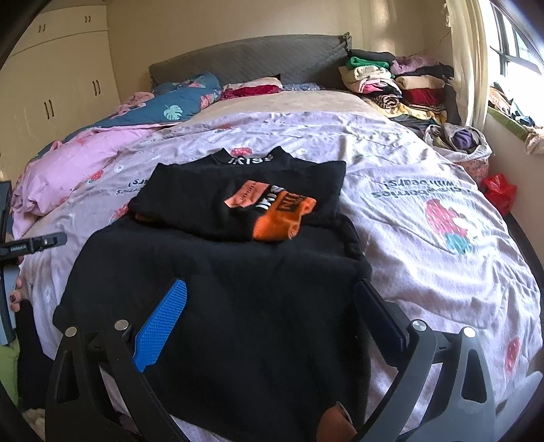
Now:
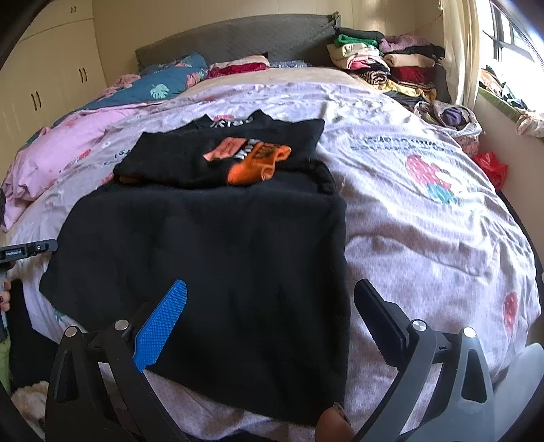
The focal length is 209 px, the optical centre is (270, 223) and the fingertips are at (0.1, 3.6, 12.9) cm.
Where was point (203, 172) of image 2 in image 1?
[225, 222]
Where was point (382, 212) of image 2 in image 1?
[405, 277]
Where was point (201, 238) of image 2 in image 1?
[230, 302]
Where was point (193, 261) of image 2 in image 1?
[223, 327]
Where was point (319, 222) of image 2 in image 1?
[346, 289]
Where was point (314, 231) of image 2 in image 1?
[341, 298]
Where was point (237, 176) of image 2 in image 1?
[262, 232]
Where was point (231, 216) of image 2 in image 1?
[260, 281]
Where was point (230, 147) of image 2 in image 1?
[251, 192]
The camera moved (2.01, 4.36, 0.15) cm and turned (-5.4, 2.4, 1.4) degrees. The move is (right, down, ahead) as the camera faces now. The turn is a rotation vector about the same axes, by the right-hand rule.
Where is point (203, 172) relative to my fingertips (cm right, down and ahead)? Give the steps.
In image 1: (225, 222)
Lens distortion: too large to triangulate
Depth by eye ≈ 26.2 cm
Right of the camera ≈ -8.9 cm
Down from the camera ≈ -6.7 cm
Offset = (right, down, depth) - fingertips = (-8.9, -6.7, 26.2) - (0.1, 3.6, 12.9) = (-9.0, -10.3, 13.3) cm
Is that point where the fingertips would close? no
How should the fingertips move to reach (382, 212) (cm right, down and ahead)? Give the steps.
In image 1: (405, 277)
Lens distortion: too large to triangulate
Depth by eye ≈ 17.8 cm
Right of the camera ≈ 10.7 cm
Down from the camera ≈ -1.0 cm
Offset = (right, down, depth) - fingertips = (10.7, -1.0, 17.8) - (0.1, 3.6, 12.9) = (10.6, -4.6, 4.9) cm
Is that point where the fingertips would close? no
